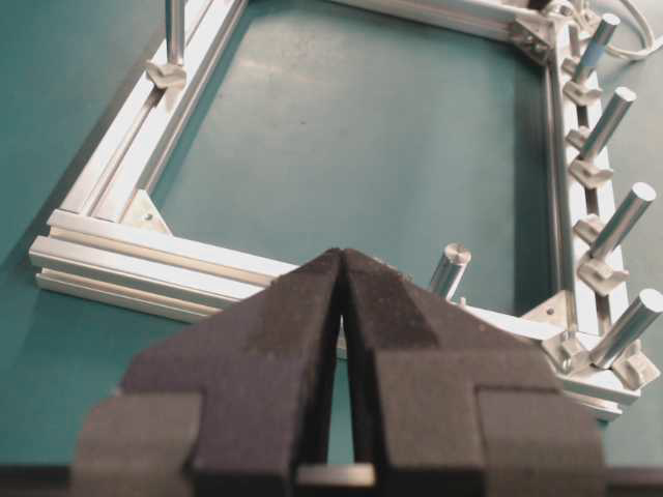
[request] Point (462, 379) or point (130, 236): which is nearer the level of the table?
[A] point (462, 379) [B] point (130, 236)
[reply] B
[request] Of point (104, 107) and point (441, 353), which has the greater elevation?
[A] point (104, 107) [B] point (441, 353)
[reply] B
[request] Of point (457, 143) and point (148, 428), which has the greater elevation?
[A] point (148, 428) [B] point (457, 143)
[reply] A
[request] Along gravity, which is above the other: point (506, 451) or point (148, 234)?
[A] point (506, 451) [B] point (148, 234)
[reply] A
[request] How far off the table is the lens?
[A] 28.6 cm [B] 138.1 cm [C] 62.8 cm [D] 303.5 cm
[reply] A
